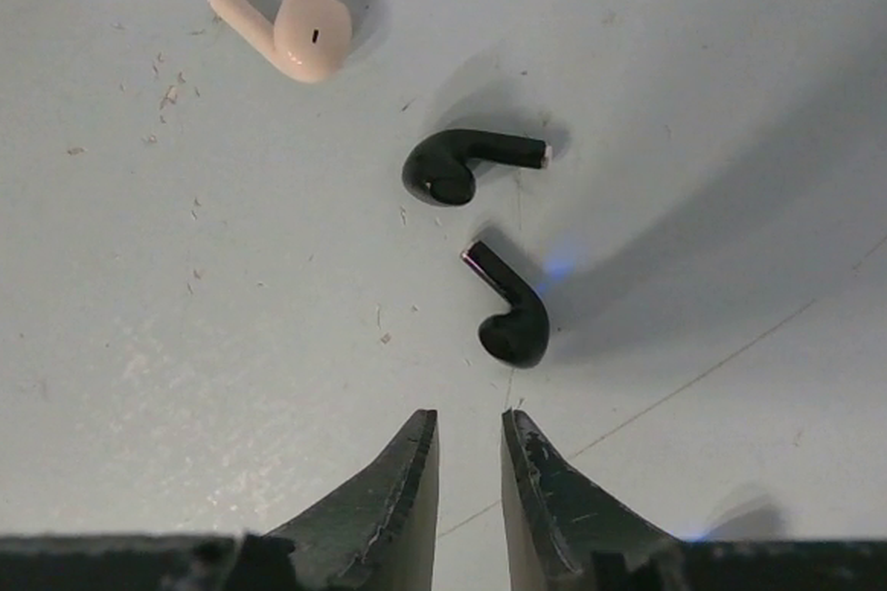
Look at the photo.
**Question:** Splitting the picture with one vertical line so the cream earbud at [302, 43] and the black earbud at [517, 329] land on different sides, which side gets the black earbud at [517, 329]: left or right?
A: left B: right
**Answer:** B

**Question:** If pixel rows were numbered from the bottom of the photo upward, which of the black earbud at [517, 329] or the cream earbud at [302, 43] would sit on a higher-numbered row?
A: the cream earbud B: the black earbud
**Answer:** A

**Question:** For someone opposite the camera, to bring the black earbud at [517, 329] closer to the cream earbud at [302, 43], should I say move it to your right or left?
A: left B: right
**Answer:** B

